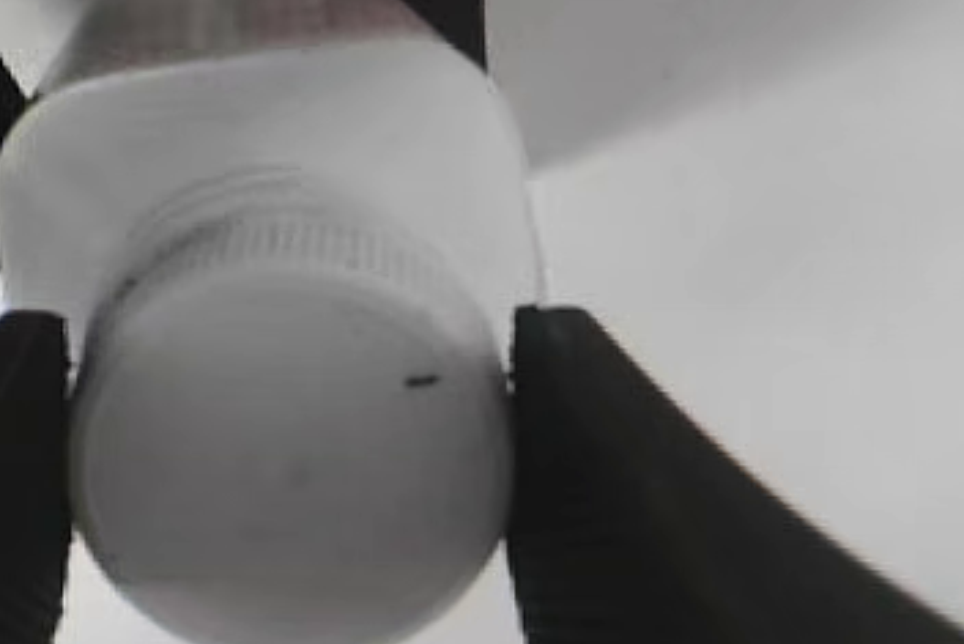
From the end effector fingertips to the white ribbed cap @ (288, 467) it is 0.5 inches.
